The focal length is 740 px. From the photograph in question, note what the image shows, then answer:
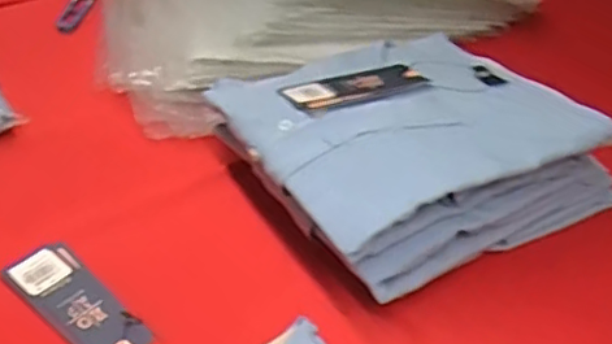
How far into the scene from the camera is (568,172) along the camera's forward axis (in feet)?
2.067

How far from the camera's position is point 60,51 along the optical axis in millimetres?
745

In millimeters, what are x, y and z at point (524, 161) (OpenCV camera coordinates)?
(160, -8, 556)

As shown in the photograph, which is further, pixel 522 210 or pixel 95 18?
pixel 95 18

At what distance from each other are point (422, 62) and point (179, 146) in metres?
0.226

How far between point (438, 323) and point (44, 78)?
42.8 centimetres

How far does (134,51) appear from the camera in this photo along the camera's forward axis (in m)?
0.729

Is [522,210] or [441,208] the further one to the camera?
[522,210]

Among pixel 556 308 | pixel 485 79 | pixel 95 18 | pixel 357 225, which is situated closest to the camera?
pixel 357 225

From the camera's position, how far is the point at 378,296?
0.519 meters

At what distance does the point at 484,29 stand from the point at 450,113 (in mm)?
298

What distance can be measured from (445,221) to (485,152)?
0.060 m

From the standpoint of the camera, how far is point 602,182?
2.141 feet

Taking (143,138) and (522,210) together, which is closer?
(522,210)

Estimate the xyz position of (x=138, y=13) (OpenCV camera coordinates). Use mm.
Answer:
(-172, -162, 756)

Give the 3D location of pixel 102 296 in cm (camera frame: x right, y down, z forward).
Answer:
(-14.8, 9.0, 52.9)

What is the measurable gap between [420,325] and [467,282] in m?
0.058

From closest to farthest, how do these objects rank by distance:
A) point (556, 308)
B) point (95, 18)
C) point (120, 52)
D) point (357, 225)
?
point (357, 225), point (556, 308), point (120, 52), point (95, 18)

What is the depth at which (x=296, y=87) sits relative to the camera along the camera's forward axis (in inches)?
23.94

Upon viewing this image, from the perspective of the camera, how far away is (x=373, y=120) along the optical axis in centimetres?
56.6

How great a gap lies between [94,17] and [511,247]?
498 millimetres

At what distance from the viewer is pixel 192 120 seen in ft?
2.224

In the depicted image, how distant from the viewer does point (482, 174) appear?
0.539 meters
